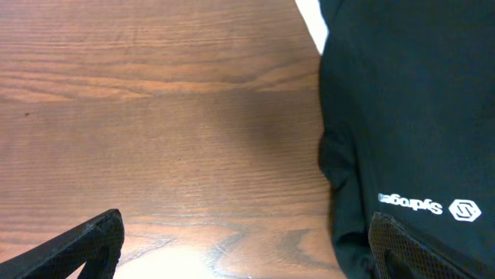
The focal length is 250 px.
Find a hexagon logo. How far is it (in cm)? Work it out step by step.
Location: (465, 210)
Edges: (463, 221), (466, 200)
Size in pixels = sqrt((466 - 463)^2 + (221 - 200)^2) = 21 px
Physical size: about 2.3 cm
Distance from the camera = focal length * physical size / size in pixels = 250 * 2.3 / 21 = 27.4 cm
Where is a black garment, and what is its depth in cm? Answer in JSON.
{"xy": [407, 76], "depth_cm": 31.8}
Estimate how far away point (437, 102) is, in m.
0.304
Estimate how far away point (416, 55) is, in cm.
32.3
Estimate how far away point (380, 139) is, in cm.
30.0
